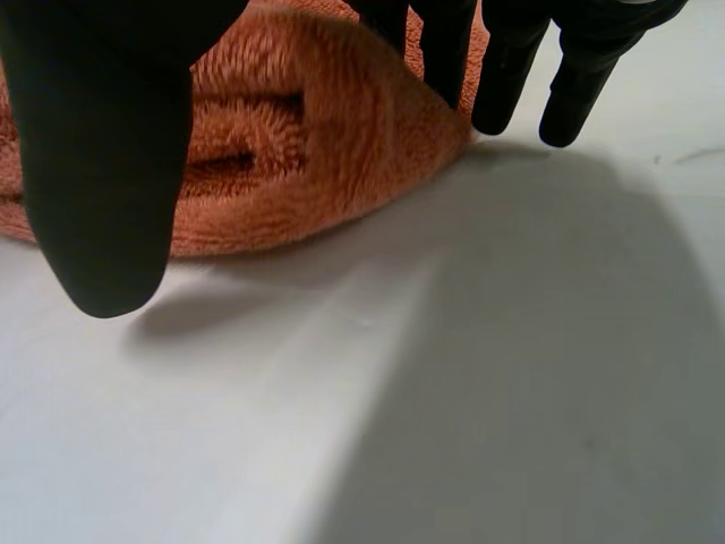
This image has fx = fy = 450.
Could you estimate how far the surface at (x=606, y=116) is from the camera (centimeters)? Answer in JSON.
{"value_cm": 17.9}
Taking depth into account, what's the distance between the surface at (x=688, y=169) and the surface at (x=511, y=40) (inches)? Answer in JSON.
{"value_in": 3.0}
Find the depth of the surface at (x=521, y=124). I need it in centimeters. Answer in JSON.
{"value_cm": 18.1}
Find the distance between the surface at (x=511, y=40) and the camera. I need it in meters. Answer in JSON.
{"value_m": 0.108}
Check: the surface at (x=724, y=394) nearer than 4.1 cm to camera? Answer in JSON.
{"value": false}
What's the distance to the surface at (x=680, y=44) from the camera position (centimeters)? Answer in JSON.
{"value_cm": 23.2}
